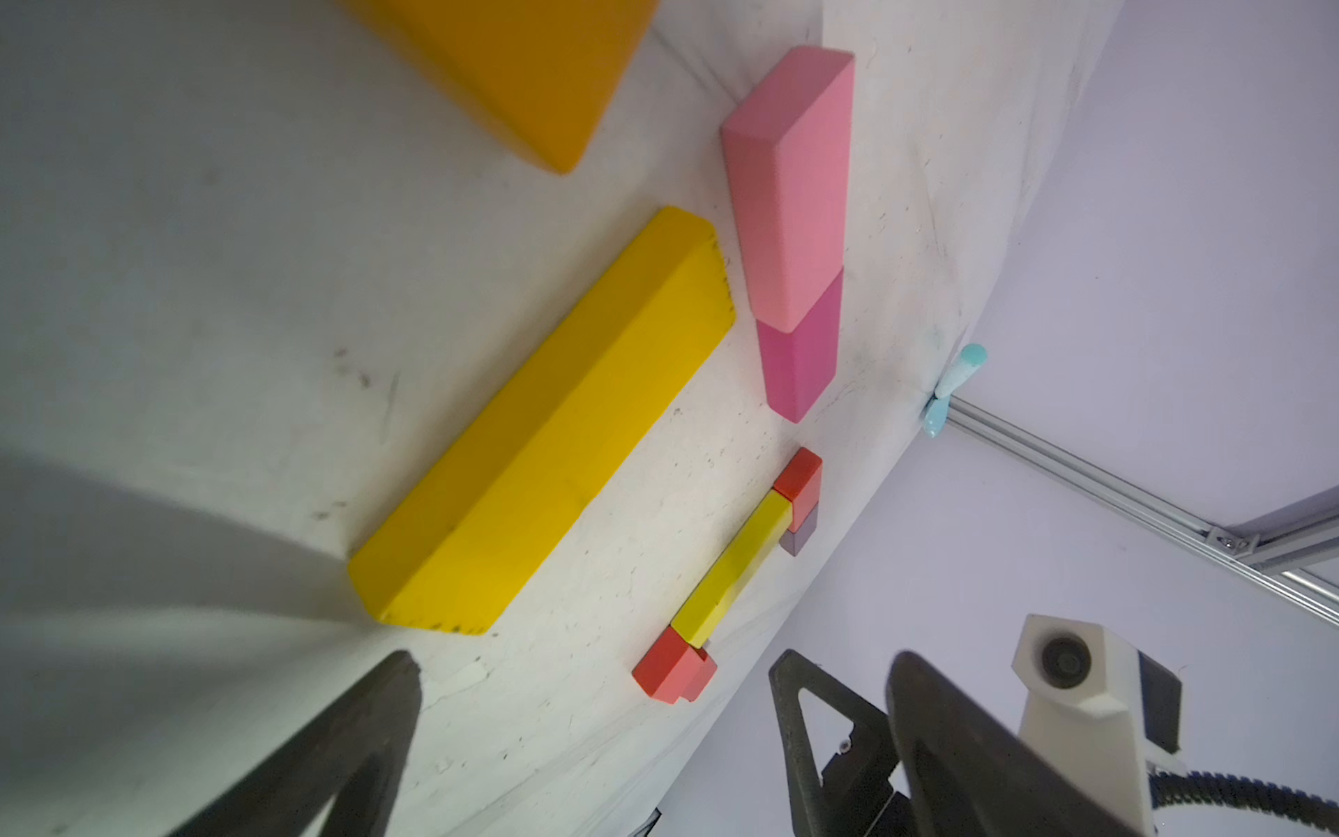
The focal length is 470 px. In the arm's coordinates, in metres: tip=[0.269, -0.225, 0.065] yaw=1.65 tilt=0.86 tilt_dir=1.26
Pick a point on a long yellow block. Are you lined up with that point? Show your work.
Long yellow block: pixel (549, 427)
Where the gripper would land if lowered straight down: (521, 532)
Error right in the picture ≈ 0.005 m
Error up in the picture ≈ 0.042 m
Picture right, in the arm's axes = (cos(yaw), sin(yaw)) = (cos(1.65), sin(1.65)) = (-0.079, 0.997)
Picture up, in the arm's axes = (-sin(yaw), cos(yaw)) = (-0.997, -0.079)
Move = error right × picture right + error up × picture up = 0.005 × (-0.079, 0.997) + 0.042 × (-0.997, -0.079) = (-0.042, 0.002) m
Goal = tip + move = (0.269, -0.225) + (-0.042, 0.002) = (0.227, -0.223) m
Length of the move = √((-0.042)² + 0.002²) = 0.042 m
Lined up (within 0.02 m)? 0.042 ≥ 0.02, so no
